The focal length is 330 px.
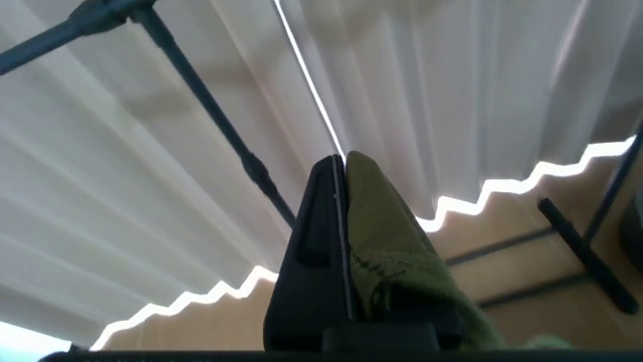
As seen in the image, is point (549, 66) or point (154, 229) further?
point (154, 229)

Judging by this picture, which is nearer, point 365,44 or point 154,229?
point 365,44

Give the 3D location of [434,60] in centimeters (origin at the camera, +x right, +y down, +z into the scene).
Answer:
(28.2, -28.3, 79.4)

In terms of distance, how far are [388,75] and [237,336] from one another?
3.593ft

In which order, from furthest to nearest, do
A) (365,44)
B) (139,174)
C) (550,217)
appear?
(550,217) → (139,174) → (365,44)

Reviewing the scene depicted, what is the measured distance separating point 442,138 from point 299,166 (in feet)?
1.427

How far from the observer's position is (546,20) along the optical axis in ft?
2.500

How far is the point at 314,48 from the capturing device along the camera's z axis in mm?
686

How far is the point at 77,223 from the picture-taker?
97.7cm

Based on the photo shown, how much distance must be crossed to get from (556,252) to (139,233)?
135.0 centimetres

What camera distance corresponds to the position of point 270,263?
1.309 meters

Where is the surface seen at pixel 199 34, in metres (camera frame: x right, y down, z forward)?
(-0.234, -0.284, 0.654)

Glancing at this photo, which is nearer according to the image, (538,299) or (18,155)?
(18,155)

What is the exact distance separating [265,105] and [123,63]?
0.308m

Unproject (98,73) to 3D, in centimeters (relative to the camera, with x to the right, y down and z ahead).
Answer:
(-44.6, -21.2, 67.1)

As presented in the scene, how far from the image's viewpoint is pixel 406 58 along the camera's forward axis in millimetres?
764

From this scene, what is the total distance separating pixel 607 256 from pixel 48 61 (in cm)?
154.8

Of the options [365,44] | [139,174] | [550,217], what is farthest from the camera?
[550,217]

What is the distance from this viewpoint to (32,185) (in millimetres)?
859

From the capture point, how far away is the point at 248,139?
0.847 m

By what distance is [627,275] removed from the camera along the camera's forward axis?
0.971 meters

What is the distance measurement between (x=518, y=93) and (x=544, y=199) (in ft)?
1.564

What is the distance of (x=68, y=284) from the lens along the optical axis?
119.2 cm
